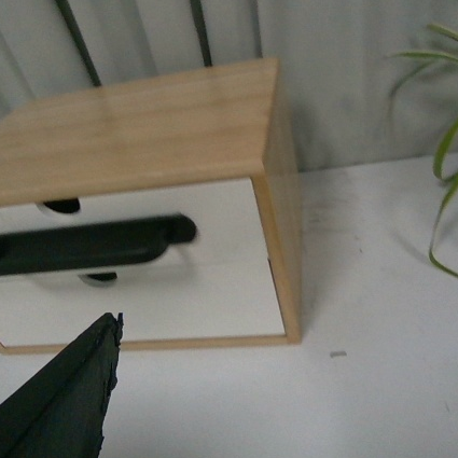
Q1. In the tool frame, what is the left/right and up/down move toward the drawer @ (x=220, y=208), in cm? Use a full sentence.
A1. The sideways and vertical offset from the gripper's axis to the drawer @ (x=220, y=208) is 2.4 cm to the left and 8.0 cm down.

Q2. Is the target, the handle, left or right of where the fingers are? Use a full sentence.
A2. The handle lies to the gripper's left.

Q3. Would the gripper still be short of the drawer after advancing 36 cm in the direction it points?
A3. no

